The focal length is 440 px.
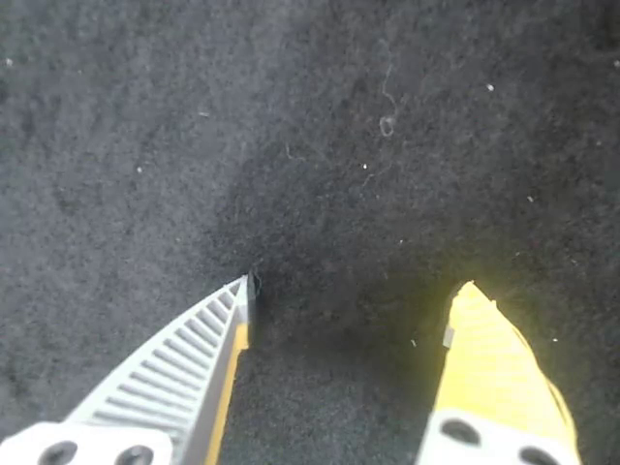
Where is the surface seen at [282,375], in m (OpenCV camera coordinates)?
(-0.008, 0.044, 0.134)

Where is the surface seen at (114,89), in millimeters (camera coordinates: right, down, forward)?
(-54, -39, 122)

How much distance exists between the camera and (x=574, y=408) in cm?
12.9

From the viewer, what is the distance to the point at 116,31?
0.12 m

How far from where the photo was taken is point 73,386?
0.13m

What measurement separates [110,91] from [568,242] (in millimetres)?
134

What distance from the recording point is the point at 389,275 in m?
0.13

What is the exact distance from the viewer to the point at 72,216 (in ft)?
0.42

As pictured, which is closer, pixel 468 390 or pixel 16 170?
pixel 468 390

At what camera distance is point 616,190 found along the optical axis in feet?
0.39

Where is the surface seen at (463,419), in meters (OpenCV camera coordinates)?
(0.026, 0.031, 0.073)

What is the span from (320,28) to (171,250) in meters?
0.07

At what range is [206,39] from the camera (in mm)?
118

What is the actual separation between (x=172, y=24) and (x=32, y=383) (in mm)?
114

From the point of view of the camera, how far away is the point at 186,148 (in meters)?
0.12

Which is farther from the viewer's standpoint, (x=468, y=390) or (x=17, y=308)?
(x=17, y=308)

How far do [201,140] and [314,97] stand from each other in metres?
0.03

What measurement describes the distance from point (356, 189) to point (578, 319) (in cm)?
7.4

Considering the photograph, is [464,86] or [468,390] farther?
[464,86]

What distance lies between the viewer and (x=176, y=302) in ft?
0.42
